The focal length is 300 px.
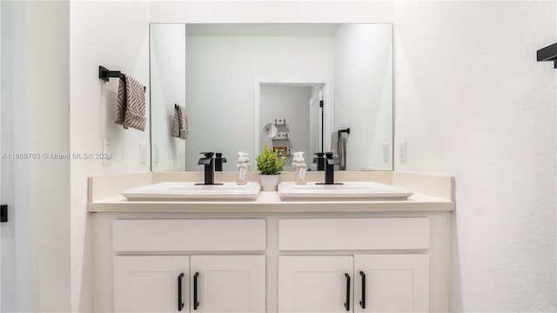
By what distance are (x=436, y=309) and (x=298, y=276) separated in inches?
21.9

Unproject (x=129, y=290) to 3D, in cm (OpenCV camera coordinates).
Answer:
(-57, 51, 114)

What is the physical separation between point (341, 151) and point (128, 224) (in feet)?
3.75

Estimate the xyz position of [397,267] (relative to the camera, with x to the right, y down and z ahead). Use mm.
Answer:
(458, 428, 1154)

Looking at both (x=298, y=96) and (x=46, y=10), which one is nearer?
(x=46, y=10)

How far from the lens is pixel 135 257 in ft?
3.73

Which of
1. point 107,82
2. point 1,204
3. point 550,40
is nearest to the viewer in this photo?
point 550,40

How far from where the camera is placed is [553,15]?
0.75 metres

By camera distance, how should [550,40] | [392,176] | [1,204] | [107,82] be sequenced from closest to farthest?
1. [550,40]
2. [1,204]
3. [107,82]
4. [392,176]

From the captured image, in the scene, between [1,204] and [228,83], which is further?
[228,83]

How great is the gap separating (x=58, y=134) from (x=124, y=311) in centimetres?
70

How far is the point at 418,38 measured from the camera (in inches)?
56.8

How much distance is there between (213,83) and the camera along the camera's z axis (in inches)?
68.0

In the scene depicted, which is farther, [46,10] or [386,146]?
[386,146]

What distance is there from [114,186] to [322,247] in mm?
917

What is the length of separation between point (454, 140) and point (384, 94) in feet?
2.18

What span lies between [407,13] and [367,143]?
717 mm

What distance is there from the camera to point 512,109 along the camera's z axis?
0.88 meters

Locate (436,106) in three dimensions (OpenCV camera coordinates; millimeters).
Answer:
(672, -213, 1273)

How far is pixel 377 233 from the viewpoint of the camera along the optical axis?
1.15m

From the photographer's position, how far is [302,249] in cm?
115

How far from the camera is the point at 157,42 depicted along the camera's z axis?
68.2 inches

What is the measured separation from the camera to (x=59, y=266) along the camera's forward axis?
1.03m
